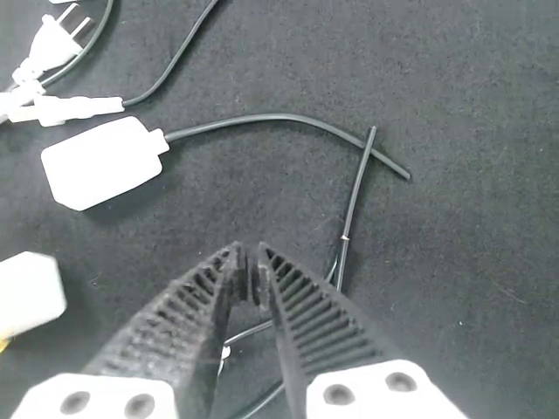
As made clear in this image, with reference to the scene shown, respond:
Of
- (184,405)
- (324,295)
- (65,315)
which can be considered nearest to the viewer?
(184,405)

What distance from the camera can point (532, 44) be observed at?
0.634 ft

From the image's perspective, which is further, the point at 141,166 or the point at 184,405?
the point at 141,166

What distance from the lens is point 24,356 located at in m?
0.193

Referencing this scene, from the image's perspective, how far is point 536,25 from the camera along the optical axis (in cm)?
19.4

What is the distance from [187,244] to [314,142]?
0.080m

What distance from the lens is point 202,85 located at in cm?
20.6

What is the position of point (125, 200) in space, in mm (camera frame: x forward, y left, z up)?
(200, 75, 2)

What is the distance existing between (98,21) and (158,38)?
0.121 feet

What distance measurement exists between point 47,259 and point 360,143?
0.527 feet

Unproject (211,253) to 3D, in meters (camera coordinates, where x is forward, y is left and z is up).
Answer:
(0.192, 0.030, -0.024)

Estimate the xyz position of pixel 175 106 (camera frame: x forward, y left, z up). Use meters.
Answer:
(0.206, 0.051, 0.050)

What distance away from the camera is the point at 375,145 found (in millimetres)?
193

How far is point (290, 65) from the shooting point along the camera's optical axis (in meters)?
0.203

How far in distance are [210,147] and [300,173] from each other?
48mm

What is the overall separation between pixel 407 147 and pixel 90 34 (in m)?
0.178

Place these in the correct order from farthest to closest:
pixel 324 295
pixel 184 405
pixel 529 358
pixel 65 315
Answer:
pixel 65 315 → pixel 529 358 → pixel 324 295 → pixel 184 405

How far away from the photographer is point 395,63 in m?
0.198

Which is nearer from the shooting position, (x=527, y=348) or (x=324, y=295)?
(x=324, y=295)

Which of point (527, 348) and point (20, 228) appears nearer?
point (527, 348)

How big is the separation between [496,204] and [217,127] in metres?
0.138

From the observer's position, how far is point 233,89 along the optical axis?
0.204 metres

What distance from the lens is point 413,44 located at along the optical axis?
0.199 metres
